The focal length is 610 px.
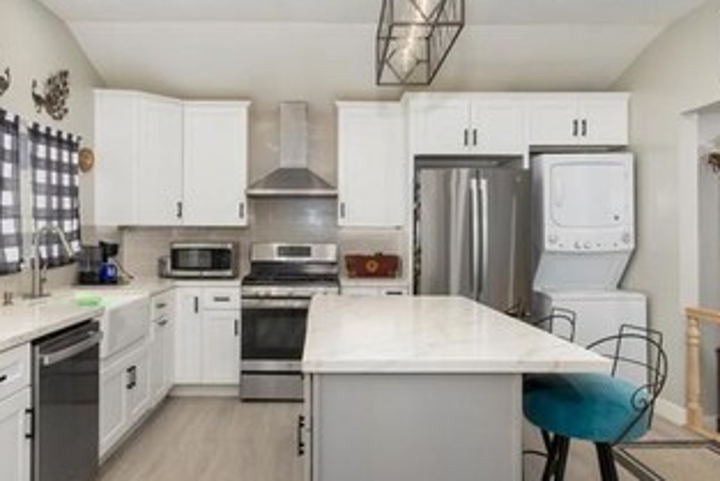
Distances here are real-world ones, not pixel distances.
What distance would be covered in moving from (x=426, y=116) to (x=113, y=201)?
253cm

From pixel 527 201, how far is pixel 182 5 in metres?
2.82

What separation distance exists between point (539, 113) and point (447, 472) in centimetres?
367

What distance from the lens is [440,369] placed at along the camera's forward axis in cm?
177

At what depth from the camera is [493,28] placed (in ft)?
15.0

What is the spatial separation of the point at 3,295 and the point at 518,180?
11.4 ft

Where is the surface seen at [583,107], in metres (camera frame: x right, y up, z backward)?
(1.73, 1.04, -4.88)

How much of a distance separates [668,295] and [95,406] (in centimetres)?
375

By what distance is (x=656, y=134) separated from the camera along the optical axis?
4.55 meters

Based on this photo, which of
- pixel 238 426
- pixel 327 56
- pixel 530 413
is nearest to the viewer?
pixel 530 413

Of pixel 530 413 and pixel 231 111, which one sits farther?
pixel 231 111

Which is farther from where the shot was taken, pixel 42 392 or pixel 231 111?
pixel 231 111

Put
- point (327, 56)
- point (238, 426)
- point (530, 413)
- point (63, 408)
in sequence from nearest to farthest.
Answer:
1. point (530, 413)
2. point (63, 408)
3. point (238, 426)
4. point (327, 56)

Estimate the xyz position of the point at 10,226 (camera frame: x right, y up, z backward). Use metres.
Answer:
(-1.97, 0.08, -3.30)

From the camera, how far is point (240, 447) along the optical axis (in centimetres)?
365

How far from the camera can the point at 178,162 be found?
192 inches

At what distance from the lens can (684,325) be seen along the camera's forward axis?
4206 mm

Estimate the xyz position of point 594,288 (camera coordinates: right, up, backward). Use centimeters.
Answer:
(181, -38, -484)

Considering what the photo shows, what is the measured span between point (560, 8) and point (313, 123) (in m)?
2.14

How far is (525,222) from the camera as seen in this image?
4.60 metres

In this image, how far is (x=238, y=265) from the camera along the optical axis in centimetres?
519

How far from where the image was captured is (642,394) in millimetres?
1950

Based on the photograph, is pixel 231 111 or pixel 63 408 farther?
pixel 231 111
